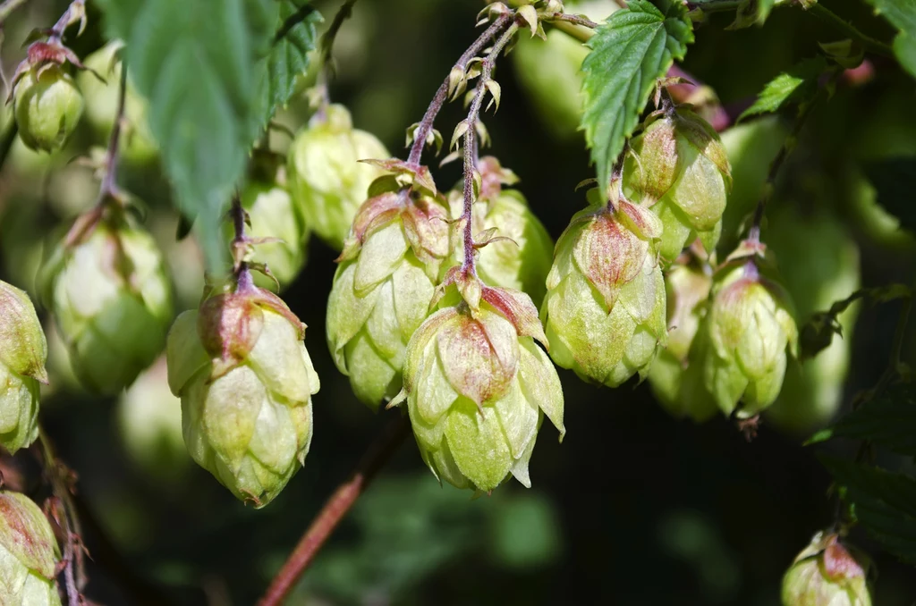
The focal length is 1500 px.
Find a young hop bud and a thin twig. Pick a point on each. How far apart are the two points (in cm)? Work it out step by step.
Young hop bud: at (244, 390), depth ≈ 21.7 cm
Thin twig: at (472, 144), depth ≈ 21.9 cm
Offset across the image ≈ 4.9 cm
Depth offset = 21.9 - 21.7 = 0.2 cm
Distance = √(offset across the image² + depth offset²) = √(4.9² + 0.2²) = 4.9 cm
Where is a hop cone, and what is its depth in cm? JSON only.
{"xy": [384, 290], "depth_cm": 22.2}
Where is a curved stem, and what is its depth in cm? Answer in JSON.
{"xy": [445, 88], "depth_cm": 22.1}
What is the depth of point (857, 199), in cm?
30.2
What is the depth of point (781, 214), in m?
0.282
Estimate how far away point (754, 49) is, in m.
0.301
